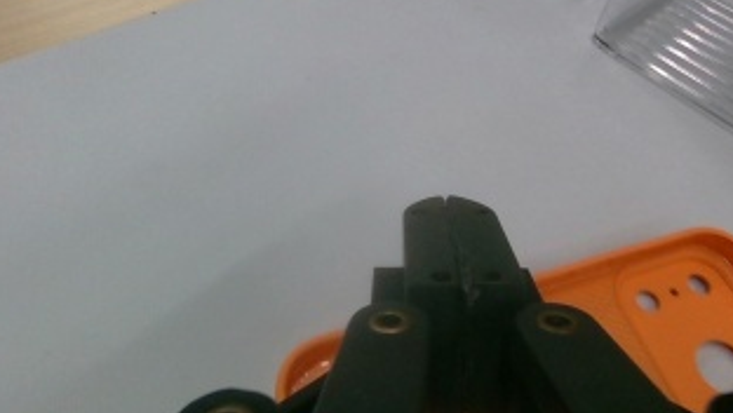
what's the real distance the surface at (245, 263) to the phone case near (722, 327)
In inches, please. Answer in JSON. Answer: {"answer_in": 5.9}
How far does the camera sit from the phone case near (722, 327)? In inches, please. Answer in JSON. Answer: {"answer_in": 6.0}
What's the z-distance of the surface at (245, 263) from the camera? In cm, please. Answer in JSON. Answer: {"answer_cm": 16.2}
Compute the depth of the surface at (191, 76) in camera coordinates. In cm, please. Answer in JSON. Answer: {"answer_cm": 20.8}
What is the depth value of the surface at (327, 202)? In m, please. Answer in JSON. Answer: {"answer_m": 0.177}
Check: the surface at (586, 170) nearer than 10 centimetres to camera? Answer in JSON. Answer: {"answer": false}
